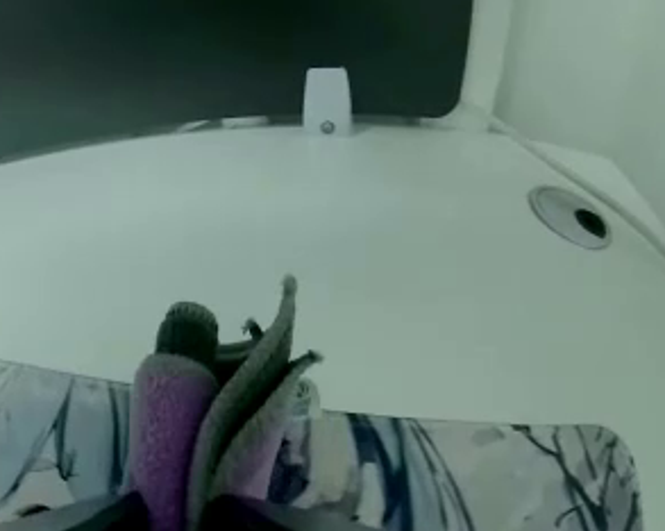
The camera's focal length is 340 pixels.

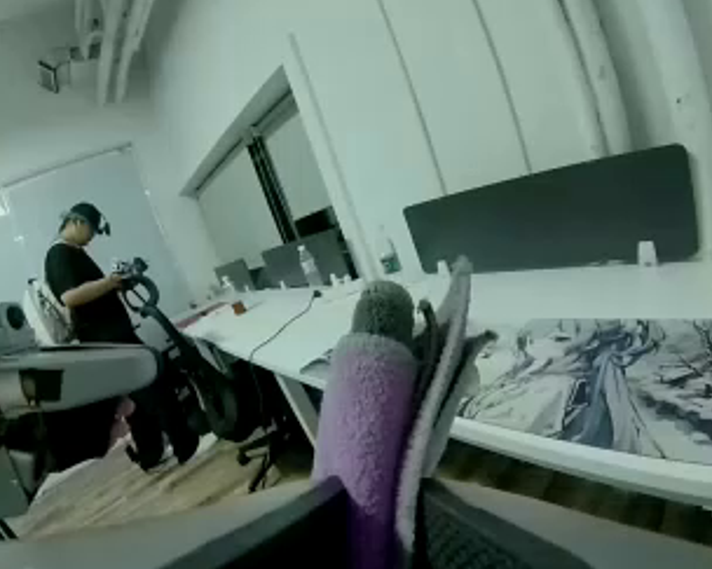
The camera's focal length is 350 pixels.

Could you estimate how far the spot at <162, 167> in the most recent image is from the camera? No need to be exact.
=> ~3048 millimeters
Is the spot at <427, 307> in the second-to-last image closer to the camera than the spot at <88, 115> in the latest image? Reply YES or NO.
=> YES
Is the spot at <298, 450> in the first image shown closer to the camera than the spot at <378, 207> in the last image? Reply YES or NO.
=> YES
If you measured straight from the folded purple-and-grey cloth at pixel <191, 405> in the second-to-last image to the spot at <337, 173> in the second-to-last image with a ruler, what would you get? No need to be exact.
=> ~221 millimeters
